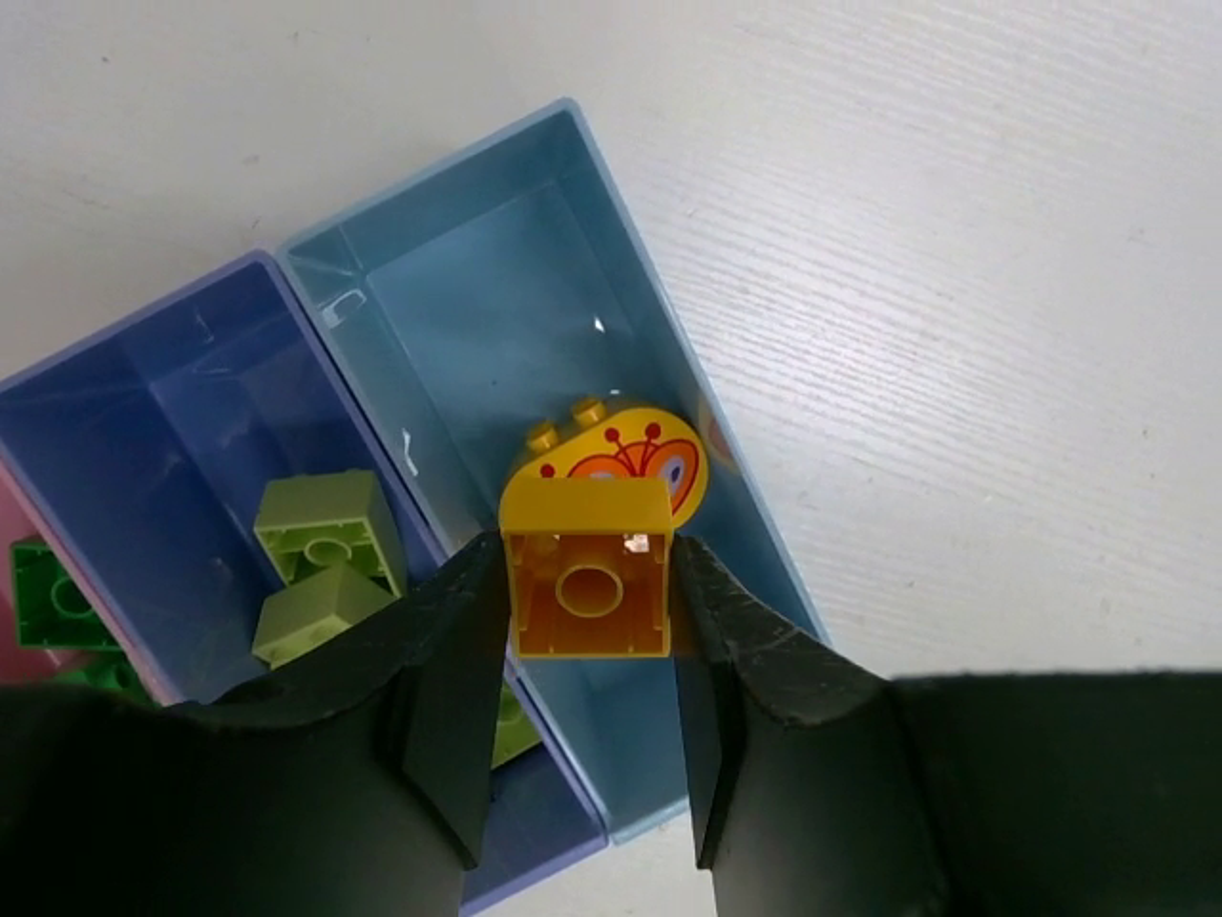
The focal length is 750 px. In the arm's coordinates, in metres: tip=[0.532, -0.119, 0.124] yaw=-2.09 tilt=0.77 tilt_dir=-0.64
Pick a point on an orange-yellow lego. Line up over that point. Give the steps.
Orange-yellow lego: pixel (596, 505)
Spot straight below the gripper: (587, 550)
Offset right in the image ≈ 0.001 m
Offset up in the image ≈ 0.011 m
Image right, in the arm's axes = (cos(yaw), sin(yaw)) = (cos(-2.09), sin(-2.09)) = (-0.496, -0.868)
Image up, in the arm's axes = (-sin(yaw), cos(yaw)) = (0.868, -0.496)
Move = offset right × image right + offset up × image up = 0.001 × (-0.496, -0.868) + 0.011 × (0.868, -0.496) = (0.009, -0.006) m
Target = tip + move = (0.532, -0.119) + (0.009, -0.006) = (0.541, -0.125) m
Distance to move = √(0.009² + (-0.006)²) = 0.011 m
Already lined up (within 0.02 m)? 0.011 < 0.02, so yes
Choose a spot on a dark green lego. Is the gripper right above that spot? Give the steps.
Dark green lego: pixel (58, 619)
Spot straight below the gripper: (587, 550)
Offset right in the image ≈ -0.150 m
Offset up in the image ≈ -0.035 m
Image right, in the arm's axes = (cos(yaw), sin(yaw)) = (cos(-2.09), sin(-2.09)) = (-0.496, -0.868)
Image up, in the arm's axes = (-sin(yaw), cos(yaw)) = (0.868, -0.496)
Move = offset right × image right + offset up × image up = -0.150 × (-0.496, -0.868) + (-0.035) × (0.868, -0.496) = (0.044, 0.148) m
Target = tip + move = (0.532, -0.119) + (0.044, 0.148) = (0.576, 0.029) m
Distance to move = √(0.044² + 0.148²) = 0.154 m
Lined up (within 0.02 m)? 0.154 ≥ 0.02, so no
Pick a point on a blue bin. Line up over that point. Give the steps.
Blue bin: pixel (485, 295)
Spot straight below the gripper: (587, 550)
Offset right in the image ≈ -0.024 m
Offset up in the image ≈ 0.060 m
Image right, in the arm's axes = (cos(yaw), sin(yaw)) = (cos(-2.09), sin(-2.09)) = (-0.496, -0.868)
Image up, in the arm's axes = (-sin(yaw), cos(yaw)) = (0.868, -0.496)
Move = offset right × image right + offset up × image up = -0.024 × (-0.496, -0.868) + 0.060 × (0.868, -0.496) = (0.064, -0.009) m
Target = tip + move = (0.532, -0.119) + (0.064, -0.009) = (0.596, -0.128) m
Distance to move = √(0.064² + (-0.009)²) = 0.065 m
Already lined up (within 0.02 m)? 0.065 ≥ 0.02, so no
